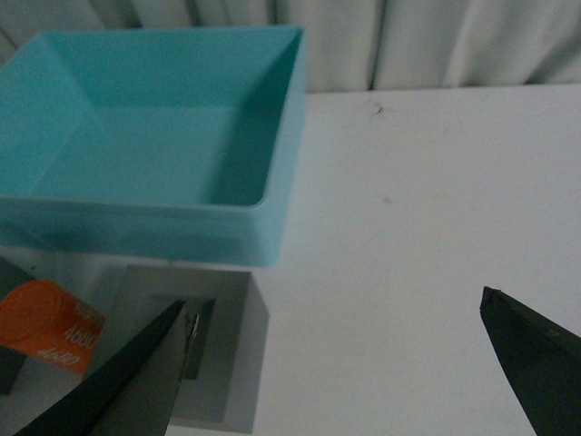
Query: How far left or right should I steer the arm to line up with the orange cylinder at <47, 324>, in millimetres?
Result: 167 mm left, roughly.
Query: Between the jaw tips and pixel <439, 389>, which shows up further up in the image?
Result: In the image, the jaw tips appear further up.
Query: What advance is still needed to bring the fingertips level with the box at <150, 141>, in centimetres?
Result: It's 35.4 cm.
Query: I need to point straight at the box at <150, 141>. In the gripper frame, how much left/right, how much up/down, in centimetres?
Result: Go 18.1 cm left and 6.5 cm down.
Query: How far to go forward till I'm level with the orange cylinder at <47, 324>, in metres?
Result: 0.092 m along the approach axis.
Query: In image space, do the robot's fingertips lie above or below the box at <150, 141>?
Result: In the photo, the robot's fingertips are below the box at <150, 141>.
